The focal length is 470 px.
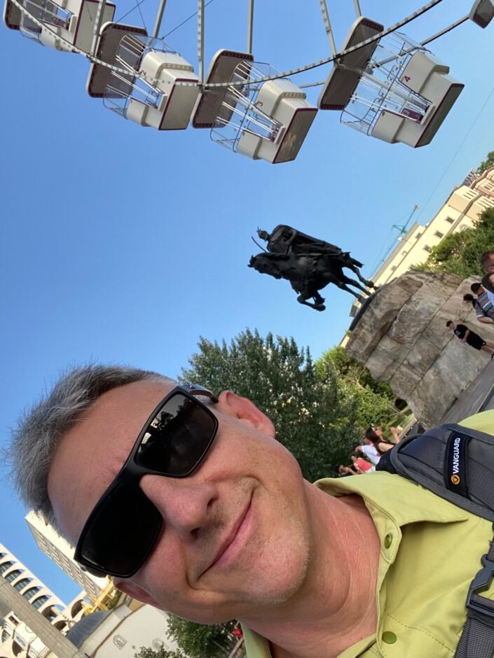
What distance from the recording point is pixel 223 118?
12719 millimetres

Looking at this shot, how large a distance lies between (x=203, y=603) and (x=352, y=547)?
655 millimetres

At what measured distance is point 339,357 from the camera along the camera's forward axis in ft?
116

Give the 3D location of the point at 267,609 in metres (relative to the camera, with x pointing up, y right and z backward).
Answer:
(-1.10, 0.08, -1.85)

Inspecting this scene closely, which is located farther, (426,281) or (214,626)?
(214,626)

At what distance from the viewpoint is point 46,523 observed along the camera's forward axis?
266 cm

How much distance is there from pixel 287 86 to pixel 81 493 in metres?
11.7

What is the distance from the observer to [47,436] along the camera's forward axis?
7.13 ft

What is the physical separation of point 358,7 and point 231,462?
10.7 meters

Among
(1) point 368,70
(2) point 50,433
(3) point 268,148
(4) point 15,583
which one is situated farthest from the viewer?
(4) point 15,583

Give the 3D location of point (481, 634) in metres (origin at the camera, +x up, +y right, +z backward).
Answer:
(-0.94, 0.72, -1.46)

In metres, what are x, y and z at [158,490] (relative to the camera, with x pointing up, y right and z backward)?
(-0.64, -0.35, -1.87)

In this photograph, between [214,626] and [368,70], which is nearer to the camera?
[368,70]

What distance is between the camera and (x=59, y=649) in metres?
17.0

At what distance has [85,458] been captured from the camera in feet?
6.56

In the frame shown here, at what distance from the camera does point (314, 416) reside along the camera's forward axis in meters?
19.5

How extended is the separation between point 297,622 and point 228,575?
1.34 ft

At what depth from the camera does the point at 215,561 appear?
1.78m

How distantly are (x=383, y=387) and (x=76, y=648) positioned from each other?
22.8 meters

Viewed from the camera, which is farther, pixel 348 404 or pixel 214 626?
pixel 348 404

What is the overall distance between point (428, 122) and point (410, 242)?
40422 millimetres

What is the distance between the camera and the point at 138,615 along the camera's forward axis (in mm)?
24672

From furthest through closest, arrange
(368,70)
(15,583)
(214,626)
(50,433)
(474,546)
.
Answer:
(15,583) > (214,626) > (368,70) > (50,433) > (474,546)
